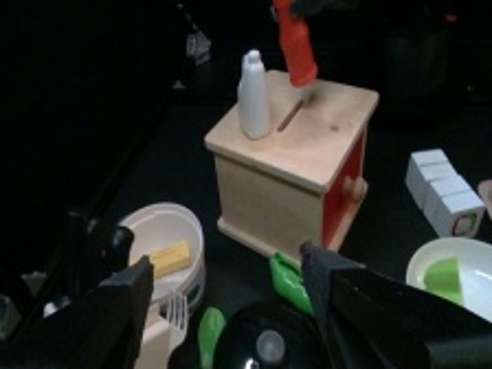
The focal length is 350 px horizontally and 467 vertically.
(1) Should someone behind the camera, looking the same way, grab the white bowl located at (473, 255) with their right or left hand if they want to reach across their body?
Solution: left
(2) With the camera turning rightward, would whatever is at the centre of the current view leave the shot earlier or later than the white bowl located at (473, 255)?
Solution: earlier
